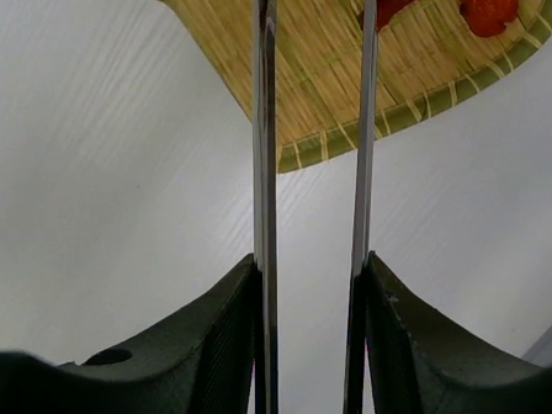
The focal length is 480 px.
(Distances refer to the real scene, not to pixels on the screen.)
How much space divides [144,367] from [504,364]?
52mm

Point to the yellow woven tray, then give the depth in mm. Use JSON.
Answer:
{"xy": [334, 56], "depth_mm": 286}

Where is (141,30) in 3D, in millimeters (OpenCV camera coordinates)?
(-80, -106, 293)

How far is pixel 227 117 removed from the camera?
313mm

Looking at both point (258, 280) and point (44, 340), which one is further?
point (44, 340)

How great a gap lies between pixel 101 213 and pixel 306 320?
0.549 feet

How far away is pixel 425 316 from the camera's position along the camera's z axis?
0.311 ft

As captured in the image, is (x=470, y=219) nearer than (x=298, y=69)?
No

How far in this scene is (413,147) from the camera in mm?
323

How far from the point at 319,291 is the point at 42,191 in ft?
0.665

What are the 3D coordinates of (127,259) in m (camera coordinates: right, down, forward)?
(-0.103, 0.037, 0.350)

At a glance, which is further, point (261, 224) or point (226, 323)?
point (261, 224)

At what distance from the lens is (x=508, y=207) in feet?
1.118

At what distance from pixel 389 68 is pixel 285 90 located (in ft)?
0.216

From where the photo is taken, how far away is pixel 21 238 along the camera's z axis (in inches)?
13.49

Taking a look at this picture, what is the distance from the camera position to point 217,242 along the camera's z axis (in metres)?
0.347

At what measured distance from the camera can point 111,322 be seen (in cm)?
37.0

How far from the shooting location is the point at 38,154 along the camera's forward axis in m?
0.321
